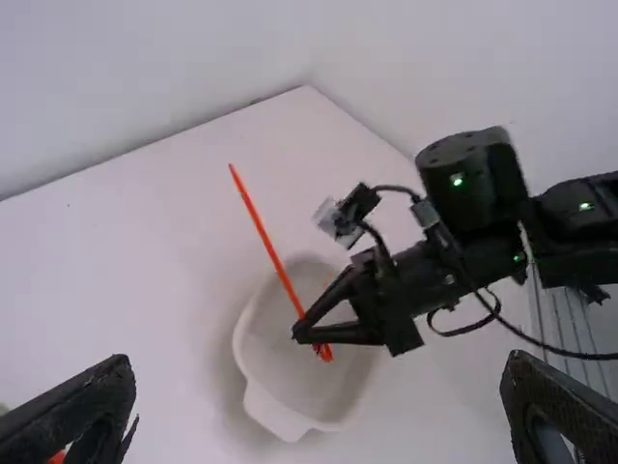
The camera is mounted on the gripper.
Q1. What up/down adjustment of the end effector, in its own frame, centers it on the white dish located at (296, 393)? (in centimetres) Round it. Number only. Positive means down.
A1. 23

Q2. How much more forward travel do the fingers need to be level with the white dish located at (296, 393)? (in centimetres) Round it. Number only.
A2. 20

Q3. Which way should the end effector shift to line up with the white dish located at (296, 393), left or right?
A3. left

